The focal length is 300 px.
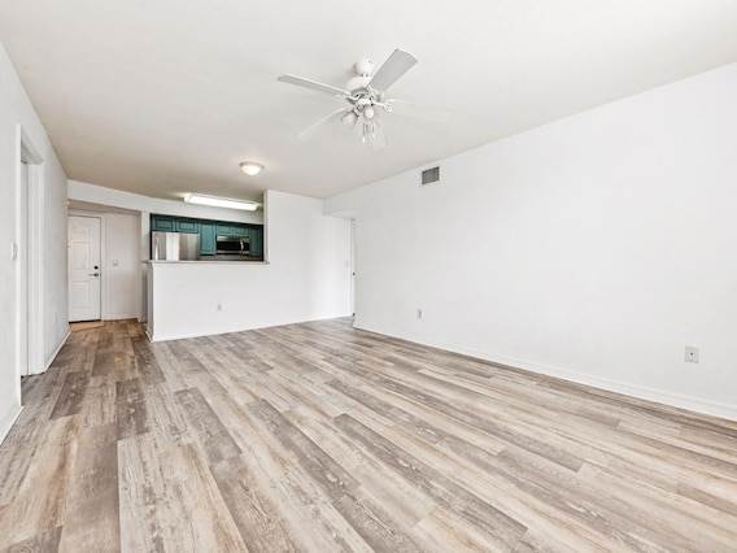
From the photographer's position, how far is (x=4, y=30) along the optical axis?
1700 mm

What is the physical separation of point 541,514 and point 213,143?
3981 mm

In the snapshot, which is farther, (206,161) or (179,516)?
(206,161)

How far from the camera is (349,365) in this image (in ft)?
10.2

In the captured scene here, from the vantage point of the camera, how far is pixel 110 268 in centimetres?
580

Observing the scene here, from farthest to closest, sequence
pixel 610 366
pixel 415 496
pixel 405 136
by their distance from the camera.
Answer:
pixel 405 136 → pixel 610 366 → pixel 415 496

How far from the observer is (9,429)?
1.81 m

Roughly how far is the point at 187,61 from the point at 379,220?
312 cm

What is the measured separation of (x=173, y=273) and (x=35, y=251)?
1577 mm

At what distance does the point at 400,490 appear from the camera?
138 cm

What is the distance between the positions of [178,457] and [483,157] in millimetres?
3707

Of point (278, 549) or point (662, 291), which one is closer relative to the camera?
point (278, 549)

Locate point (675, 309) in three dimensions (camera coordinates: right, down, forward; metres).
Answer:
(2.28, 0.25, 2.31)

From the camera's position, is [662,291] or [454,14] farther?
[662,291]

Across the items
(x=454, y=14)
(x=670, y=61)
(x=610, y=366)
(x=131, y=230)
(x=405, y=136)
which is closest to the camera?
(x=454, y=14)

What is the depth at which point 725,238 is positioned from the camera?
213cm

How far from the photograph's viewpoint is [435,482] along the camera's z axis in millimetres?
1440

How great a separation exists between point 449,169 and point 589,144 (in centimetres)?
143

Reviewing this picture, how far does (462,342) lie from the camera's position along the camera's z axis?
364 centimetres

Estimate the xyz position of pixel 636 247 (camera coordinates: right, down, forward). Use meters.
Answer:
(2.13, -0.23, 2.46)

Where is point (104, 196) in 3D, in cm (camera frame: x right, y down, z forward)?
(-443, -134, 500)

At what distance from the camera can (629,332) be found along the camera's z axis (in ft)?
8.16

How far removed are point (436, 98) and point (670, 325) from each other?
248 centimetres
